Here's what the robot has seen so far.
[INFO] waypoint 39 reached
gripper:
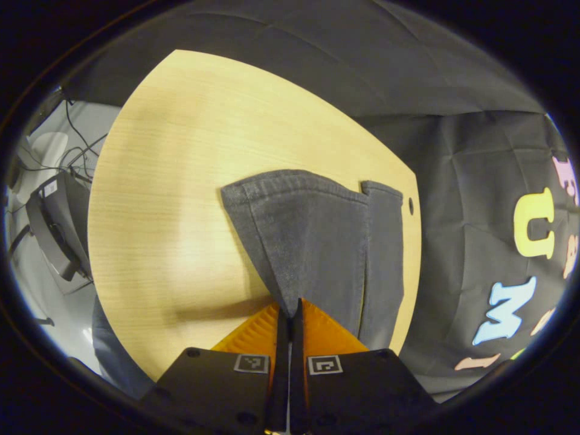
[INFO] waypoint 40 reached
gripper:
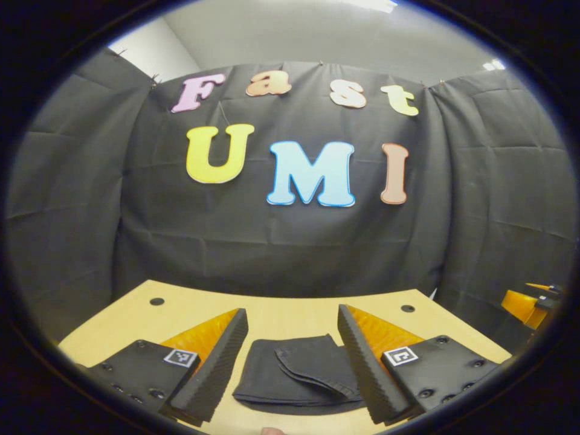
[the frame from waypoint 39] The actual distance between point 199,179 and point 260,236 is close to 76 millimetres.
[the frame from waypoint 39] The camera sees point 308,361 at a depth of 59 millimetres.
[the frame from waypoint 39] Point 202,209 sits 148 millimetres from the camera.
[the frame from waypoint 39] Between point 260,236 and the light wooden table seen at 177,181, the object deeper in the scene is point 260,236.
